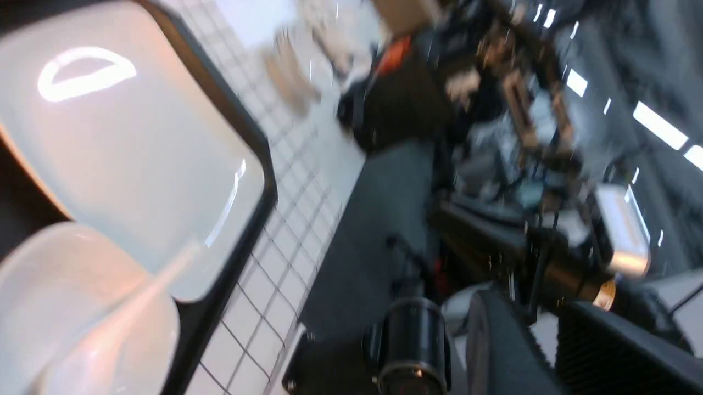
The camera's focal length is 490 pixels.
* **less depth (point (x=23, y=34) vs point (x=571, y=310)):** point (x=571, y=310)
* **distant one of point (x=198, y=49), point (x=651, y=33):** point (x=651, y=33)
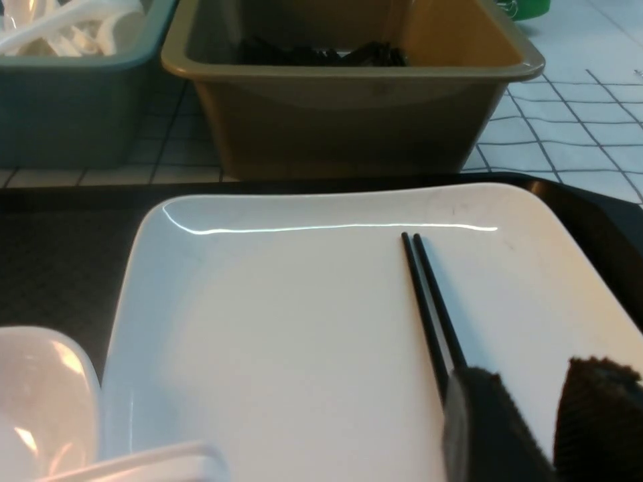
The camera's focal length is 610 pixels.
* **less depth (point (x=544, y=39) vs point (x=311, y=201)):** point (x=311, y=201)
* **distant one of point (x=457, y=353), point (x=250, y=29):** point (x=250, y=29)
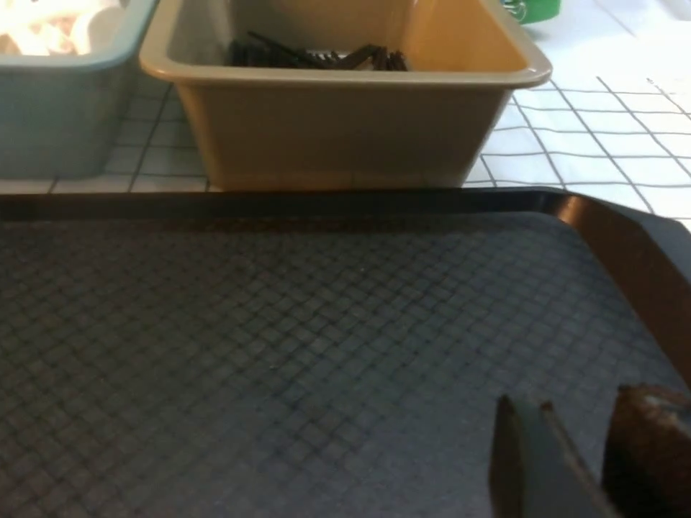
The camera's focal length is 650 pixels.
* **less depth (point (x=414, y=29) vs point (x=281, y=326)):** point (x=281, y=326)
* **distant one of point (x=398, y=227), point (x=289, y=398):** point (x=398, y=227)
